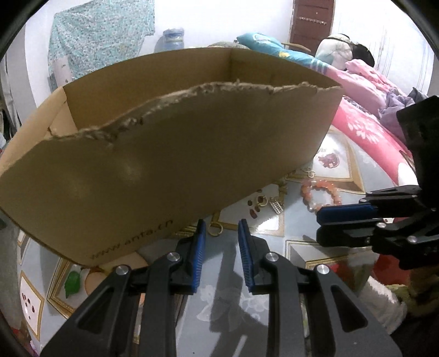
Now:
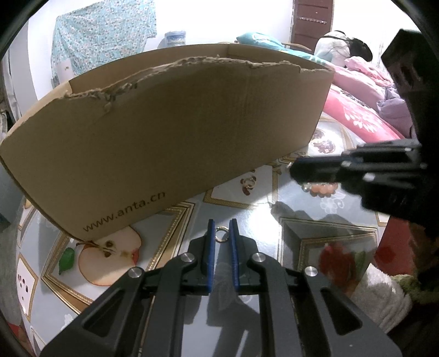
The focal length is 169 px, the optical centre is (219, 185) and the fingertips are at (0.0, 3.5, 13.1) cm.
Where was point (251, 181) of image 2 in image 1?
[257, 202]
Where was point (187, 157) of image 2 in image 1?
[195, 189]
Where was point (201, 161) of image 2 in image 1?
[210, 190]
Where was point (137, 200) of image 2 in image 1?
[144, 229]
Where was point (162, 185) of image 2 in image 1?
[170, 214]
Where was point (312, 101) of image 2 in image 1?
[322, 118]
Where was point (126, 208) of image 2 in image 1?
[133, 237]
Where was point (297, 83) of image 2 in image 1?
[310, 103]
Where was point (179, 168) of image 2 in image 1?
[186, 199]
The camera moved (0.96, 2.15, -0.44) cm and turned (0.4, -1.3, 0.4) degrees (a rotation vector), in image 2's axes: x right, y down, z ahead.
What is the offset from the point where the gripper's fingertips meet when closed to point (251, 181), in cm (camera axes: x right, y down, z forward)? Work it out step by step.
Same point in image 1: (257, 202)
Lens distortion: small
With the camera's turn undone = (257, 202) rotated by (-0.4, 1.3, -0.4) degrees = (261, 203)
Parallax in y = 203 - 181 = 22 px
Pixels from centre = 203 - 185 = 18 px
Depth = (focal length * move down - pixels from centre * move ahead) / parallax = (169 * 2.15 - 18 * (-0.44)) / 22 = (363.35 - (-7.92)) / 22 = 371.27 / 22 = 16.9 cm
Right of the camera = (x - centre x) * depth / focal length = (251 - 219) * 16.9 / 169 = 3.2 cm
Down from the camera = (y - centre y) * depth / focal length = (181 - 185) * 16.9 / 169 = -0.4 cm
Offset = (right, down, depth) - fingertips = (3.2, -0.4, 16.9) - (0.0, 3.5, 13.1) = (3.2, -3.9, 3.8) cm
Would closing now pinch that exact spot? no
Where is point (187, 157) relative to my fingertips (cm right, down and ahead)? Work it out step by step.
Same point in image 1: (195, 189)
Lens distortion: small
With the camera's turn undone = (195, 189) rotated by (-0.4, 1.3, -0.4) degrees = (199, 190)
Parallax in y = 190 - 157 = 33 px
Pixels from centre = 190 - 185 = 5 px
Depth = (focal length * move down - pixels from centre * move ahead) / parallax = (169 * 2.15 - 5 * (-0.44)) / 33 = (363.35 - (-2.2)) / 33 = 365.55 / 33 = 11.1 cm
Right of the camera = (x - centre x) * depth / focal length = (187 - 219) * 11.1 / 169 = -2.1 cm
Down from the camera = (y - centre y) * depth / focal length = (157 - 185) * 11.1 / 169 = -1.8 cm
Offset = (right, down, depth) - fingertips = (-2.1, -1.8, 11.1) - (0.0, 3.5, 13.1) = (-2.1, -5.3, -2.0) cm
Would closing now pinch that exact spot? no
